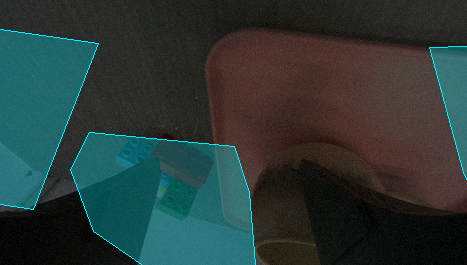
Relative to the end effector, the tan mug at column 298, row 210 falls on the right.
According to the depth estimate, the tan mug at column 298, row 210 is 148 mm from the camera.
